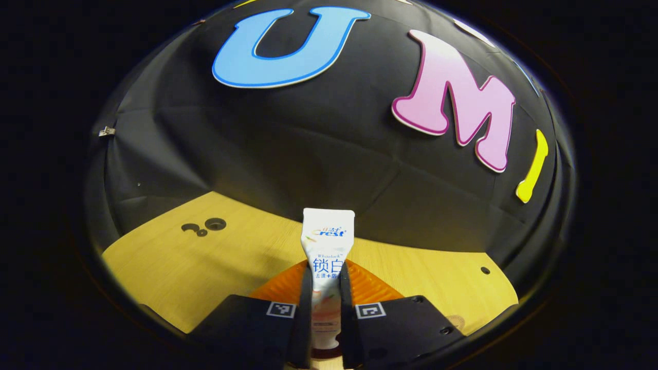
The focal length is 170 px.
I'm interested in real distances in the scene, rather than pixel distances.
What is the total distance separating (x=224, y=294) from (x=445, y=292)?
435 millimetres

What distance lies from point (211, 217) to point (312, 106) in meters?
0.348

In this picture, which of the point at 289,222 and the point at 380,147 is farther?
the point at 289,222

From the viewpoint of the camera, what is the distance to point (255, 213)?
0.391 m

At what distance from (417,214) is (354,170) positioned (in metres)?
0.179

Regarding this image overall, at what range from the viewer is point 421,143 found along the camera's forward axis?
9.45 inches

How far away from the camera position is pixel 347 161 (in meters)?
0.287

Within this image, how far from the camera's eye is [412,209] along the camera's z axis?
315 millimetres

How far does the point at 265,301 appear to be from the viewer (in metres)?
0.063

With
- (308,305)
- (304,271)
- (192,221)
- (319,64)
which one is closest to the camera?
(308,305)

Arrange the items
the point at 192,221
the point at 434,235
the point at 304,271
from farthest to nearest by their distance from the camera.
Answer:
the point at 434,235
the point at 192,221
the point at 304,271

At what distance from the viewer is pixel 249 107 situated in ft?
0.847

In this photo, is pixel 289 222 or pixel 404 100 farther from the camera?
pixel 289 222

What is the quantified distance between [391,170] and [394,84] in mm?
175

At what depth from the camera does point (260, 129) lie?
28.2 centimetres

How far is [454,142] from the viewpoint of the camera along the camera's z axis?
224mm

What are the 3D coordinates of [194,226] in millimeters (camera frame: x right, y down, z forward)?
(-289, 93, 261)

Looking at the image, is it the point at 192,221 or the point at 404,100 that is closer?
the point at 404,100

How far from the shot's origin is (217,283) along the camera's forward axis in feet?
0.548

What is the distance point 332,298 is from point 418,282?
0.294m

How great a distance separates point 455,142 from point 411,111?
0.107 meters

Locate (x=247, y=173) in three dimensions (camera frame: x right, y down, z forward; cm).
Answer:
(-18.5, -4.1, 34.5)

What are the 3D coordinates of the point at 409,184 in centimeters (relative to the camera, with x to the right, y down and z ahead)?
(15.6, -0.9, 28.6)
